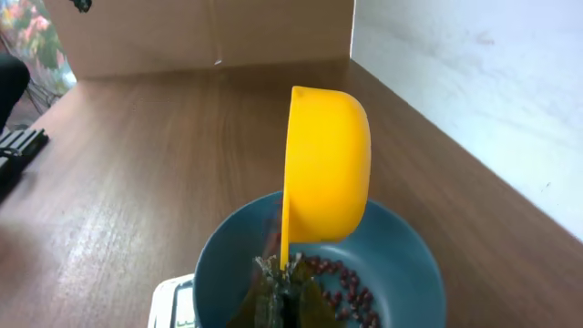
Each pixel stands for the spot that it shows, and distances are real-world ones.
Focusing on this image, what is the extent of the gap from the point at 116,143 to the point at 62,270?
27.5cm

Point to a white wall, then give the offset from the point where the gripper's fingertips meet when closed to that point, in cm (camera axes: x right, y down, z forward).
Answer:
[474,83], offset (30.3, -16.6, 38.6)

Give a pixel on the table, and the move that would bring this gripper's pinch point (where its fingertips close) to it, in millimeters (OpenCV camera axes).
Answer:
(138,183), offset (-227, -5, 348)

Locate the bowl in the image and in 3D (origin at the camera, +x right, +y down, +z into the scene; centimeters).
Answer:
[410,265], at (9.3, 7.8, 22.4)

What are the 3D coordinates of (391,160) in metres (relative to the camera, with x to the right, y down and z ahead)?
(0.169, -0.004, 0.488)

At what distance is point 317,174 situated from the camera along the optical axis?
0.317ft

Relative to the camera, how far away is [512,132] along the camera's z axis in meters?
0.422

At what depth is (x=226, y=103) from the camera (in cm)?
67.5

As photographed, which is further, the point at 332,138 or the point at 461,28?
the point at 461,28

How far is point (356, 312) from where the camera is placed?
24.0cm

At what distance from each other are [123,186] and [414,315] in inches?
16.34

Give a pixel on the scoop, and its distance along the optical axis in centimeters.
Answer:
[328, 173], 9.7 centimeters

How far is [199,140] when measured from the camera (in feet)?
1.783

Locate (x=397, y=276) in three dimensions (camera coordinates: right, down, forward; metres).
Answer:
(0.087, 0.090, 0.235)

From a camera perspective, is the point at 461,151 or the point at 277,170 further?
the point at 461,151

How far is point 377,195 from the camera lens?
1.373ft

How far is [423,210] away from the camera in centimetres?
39.4

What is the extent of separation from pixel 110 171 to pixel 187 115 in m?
0.209

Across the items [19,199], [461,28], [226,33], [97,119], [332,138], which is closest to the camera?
[332,138]

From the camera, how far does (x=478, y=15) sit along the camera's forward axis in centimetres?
45.7

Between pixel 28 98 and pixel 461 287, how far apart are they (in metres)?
2.898
